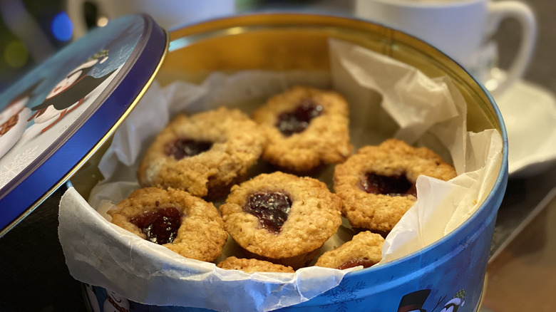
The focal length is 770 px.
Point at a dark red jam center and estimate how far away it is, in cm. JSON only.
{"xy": [388, 184], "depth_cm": 36.6}
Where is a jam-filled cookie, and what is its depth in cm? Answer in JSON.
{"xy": [202, 152], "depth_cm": 38.7}
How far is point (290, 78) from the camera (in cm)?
44.2
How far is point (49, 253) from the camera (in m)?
0.34
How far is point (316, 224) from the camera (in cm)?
33.5
